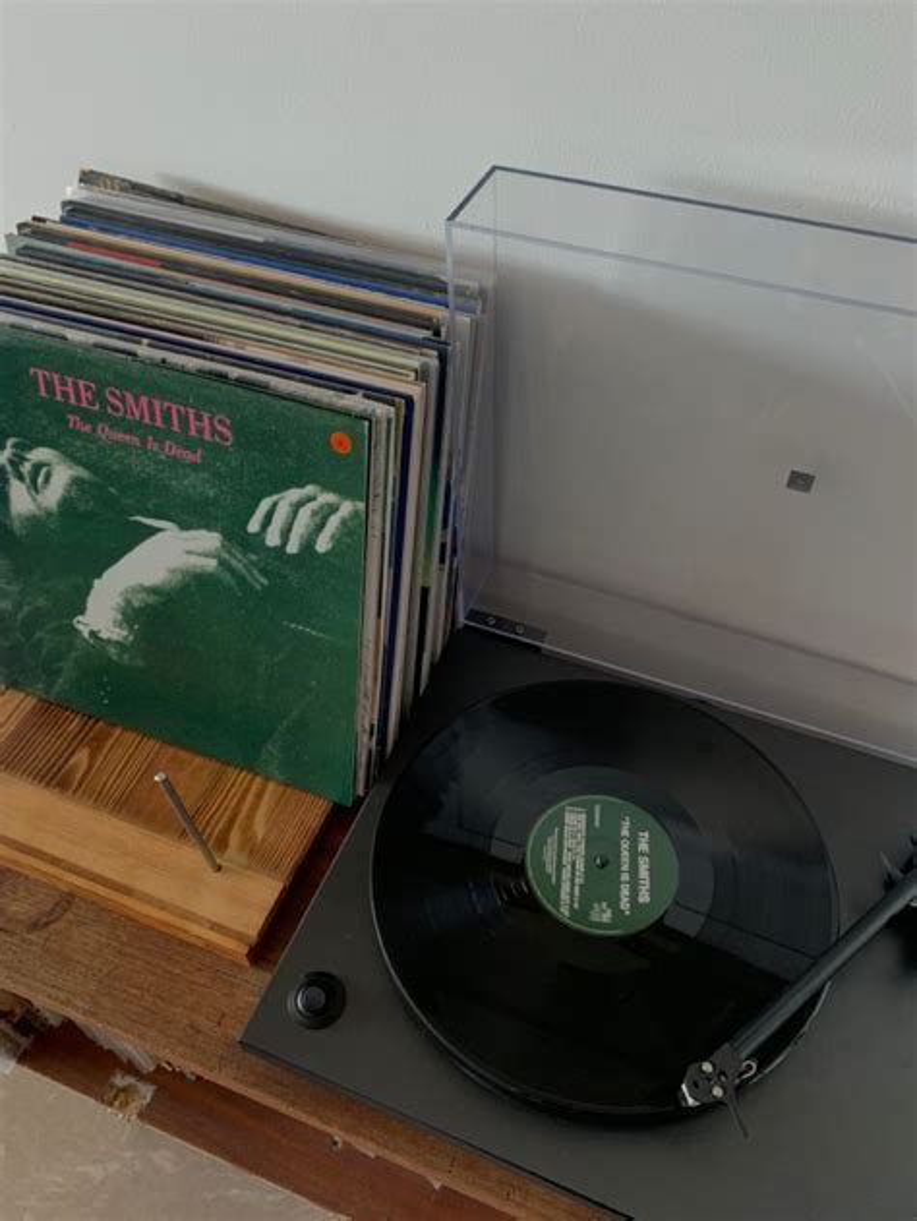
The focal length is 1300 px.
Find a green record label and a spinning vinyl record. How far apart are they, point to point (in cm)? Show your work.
Green record label: at (602, 865), depth ≈ 84.2 cm
Spinning vinyl record: at (596, 894), depth ≈ 83.0 cm
Gap across the image ≈ 1.7 cm
Depth gap = 84.2 − 83.0 = 1.2 cm
Total distance = √(gap across the image² + depth gap²) = √(1.7² + 1.2²) = 2.1 cm
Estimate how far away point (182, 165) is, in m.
0.89
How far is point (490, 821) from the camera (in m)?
0.86
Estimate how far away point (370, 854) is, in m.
0.85
